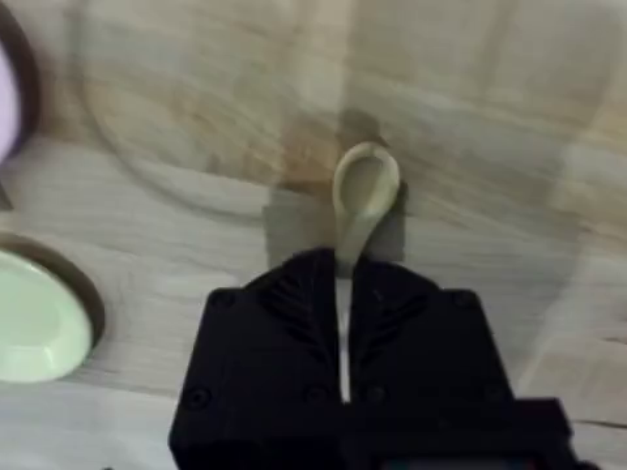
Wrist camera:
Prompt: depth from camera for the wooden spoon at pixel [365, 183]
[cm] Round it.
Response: Approx. 19cm

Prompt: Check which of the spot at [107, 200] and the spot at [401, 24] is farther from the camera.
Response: The spot at [107, 200]

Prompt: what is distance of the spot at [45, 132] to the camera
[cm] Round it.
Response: Approx. 18cm

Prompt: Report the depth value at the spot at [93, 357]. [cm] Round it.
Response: Approx. 25cm

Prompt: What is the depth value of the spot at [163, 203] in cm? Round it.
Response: Approx. 20cm

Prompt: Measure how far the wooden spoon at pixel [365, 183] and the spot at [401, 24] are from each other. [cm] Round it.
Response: Approx. 6cm

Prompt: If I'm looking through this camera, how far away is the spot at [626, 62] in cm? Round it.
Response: Approx. 16cm

